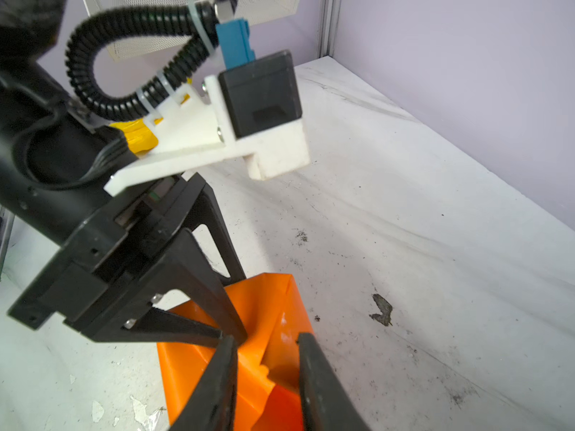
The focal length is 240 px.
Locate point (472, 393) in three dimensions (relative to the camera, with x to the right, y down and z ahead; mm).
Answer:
(170, 154, 247)

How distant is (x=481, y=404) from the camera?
0.24m

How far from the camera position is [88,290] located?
0.09 m

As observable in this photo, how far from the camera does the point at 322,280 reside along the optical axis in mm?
303

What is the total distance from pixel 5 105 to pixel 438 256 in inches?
15.37

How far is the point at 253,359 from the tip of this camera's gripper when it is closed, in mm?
52

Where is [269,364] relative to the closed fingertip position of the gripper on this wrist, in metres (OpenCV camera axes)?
(0.000, 0.029, 0.041)

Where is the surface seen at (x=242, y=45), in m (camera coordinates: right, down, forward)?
(-0.019, -0.064, 0.094)

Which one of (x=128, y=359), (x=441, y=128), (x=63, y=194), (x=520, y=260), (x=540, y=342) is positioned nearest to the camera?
(x=63, y=194)

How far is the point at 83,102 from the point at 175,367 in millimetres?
137

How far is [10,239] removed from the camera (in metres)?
0.33

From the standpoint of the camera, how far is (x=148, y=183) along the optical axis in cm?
10.9

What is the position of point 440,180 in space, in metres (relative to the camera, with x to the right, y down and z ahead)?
(0.228, -0.051, 0.391)

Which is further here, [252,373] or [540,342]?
[540,342]

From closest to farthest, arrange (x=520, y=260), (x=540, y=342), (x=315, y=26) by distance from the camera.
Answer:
(x=540, y=342), (x=520, y=260), (x=315, y=26)

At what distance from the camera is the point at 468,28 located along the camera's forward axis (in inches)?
14.86

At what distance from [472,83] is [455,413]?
1.356 ft

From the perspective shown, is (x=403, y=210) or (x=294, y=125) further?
(x=403, y=210)

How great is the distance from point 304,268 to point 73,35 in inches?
10.98

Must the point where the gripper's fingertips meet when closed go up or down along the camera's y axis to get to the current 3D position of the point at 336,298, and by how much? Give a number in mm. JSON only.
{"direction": "down", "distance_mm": 42}

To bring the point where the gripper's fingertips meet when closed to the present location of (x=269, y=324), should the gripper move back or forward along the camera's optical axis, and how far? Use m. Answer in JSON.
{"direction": "forward", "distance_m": 0.053}

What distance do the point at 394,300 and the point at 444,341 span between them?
55 millimetres

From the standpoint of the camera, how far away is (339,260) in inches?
12.49

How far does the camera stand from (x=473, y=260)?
32.0 cm

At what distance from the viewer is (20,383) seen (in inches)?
9.23

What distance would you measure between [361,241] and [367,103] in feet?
1.01

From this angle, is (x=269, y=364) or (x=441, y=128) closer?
(x=269, y=364)
